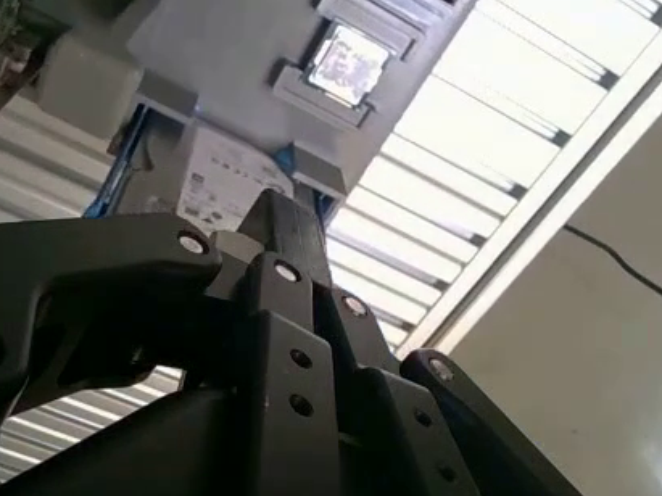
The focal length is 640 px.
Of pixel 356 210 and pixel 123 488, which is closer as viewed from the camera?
pixel 123 488

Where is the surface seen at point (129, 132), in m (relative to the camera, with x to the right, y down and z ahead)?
(-0.097, -0.055, 0.297)

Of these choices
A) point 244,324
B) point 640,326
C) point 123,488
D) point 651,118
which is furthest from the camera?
point 640,326

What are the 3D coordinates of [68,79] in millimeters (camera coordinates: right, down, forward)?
(-86, -55, 201)

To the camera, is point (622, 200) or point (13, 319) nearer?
point (13, 319)

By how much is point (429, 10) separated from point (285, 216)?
22.3 centimetres

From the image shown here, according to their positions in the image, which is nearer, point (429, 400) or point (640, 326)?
point (429, 400)

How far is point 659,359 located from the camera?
1559mm

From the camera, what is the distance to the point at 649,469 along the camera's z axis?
178.4 centimetres

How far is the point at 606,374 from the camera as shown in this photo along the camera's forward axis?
61.68 inches

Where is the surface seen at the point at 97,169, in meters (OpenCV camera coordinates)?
(-0.141, -0.047, 0.370)

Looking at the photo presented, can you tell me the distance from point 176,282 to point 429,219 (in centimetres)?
32.2

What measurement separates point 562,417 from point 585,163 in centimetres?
138.3

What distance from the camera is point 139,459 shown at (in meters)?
0.069

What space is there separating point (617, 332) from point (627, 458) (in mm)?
451

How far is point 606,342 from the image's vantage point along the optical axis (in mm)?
1517

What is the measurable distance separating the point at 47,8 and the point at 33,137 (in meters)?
0.078

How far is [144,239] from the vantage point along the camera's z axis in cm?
10.2

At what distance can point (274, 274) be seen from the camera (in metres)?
0.115

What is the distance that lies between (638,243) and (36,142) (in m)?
0.906

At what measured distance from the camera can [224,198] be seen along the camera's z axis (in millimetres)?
295

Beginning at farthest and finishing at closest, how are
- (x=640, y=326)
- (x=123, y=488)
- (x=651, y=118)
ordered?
(x=640, y=326), (x=651, y=118), (x=123, y=488)

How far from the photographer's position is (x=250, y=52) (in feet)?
1.098
